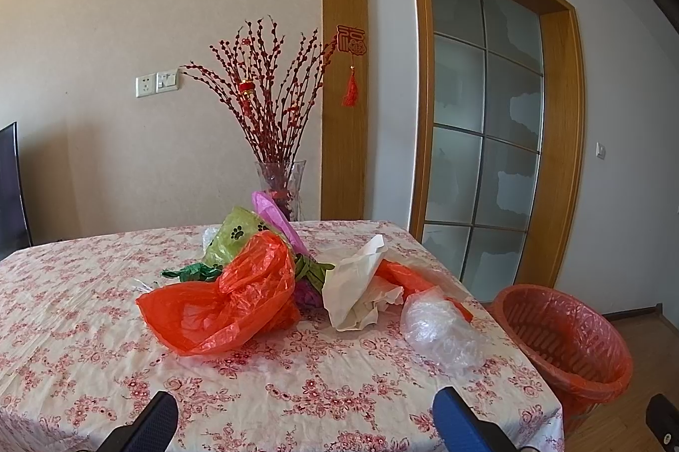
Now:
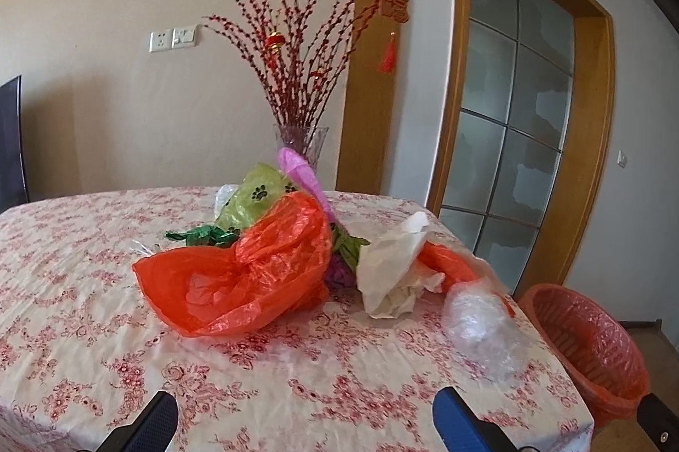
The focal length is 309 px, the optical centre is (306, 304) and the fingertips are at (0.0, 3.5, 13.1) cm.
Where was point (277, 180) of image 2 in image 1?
[251, 221]
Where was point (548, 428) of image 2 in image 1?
[508, 415]
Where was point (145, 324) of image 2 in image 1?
[149, 348]
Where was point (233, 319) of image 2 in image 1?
[219, 339]
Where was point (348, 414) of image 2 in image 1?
[314, 409]
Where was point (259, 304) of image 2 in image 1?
[237, 325]
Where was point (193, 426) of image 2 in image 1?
[189, 424]
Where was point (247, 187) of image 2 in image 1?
[227, 228]
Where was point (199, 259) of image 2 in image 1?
[190, 292]
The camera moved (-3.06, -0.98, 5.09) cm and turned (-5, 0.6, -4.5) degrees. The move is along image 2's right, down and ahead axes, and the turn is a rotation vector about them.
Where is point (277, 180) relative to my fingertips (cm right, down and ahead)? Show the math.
Same point in image 1: (251, 221)
Lens distortion: small
Without the rotation = (251, 221) rotated by (5, -0.6, 4.5) degrees = (254, 187)
Parallax in x = 254 − 277 = -23 px
Pixels from centre = 254 − 306 = -52 px
Depth = (focal length × move right − pixels from centre × move ahead) / parallax = (309 × (-3.06) − (-52) × 5.09) / (-23) = (-945.54 − (-264.68)) / (-23) = -680.86 / (-23) = 29.6 cm
Right of the camera ≈ -2.9 cm
Down from the camera ≈ -12.7 cm
Offset = (right, down, depth) − fingertips = (-2.9, -12.7, 29.6) − (0.0, 3.5, 13.1) = (-2.9, -16.2, 16.5) cm
Between the fingers? no
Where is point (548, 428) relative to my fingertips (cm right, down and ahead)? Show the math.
Same point in image 1: (508, 415)
Lens distortion: too large to triangulate
Depth ≈ 18.5 cm
Right of the camera ≈ 20.6 cm
Down from the camera ≈ 10.6 cm
Offset = (right, down, depth) − fingertips = (20.6, 10.6, 18.5) − (0.0, 3.5, 13.1) = (20.6, 7.1, 5.4) cm
Between the fingers? no
